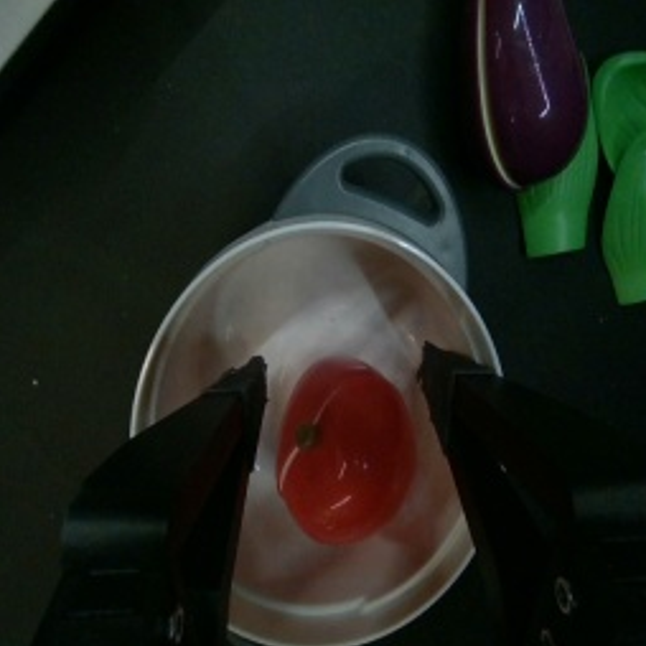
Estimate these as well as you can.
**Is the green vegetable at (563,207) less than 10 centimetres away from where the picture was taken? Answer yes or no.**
no

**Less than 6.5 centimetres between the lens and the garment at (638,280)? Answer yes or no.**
not visible

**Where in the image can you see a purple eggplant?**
(535,80)

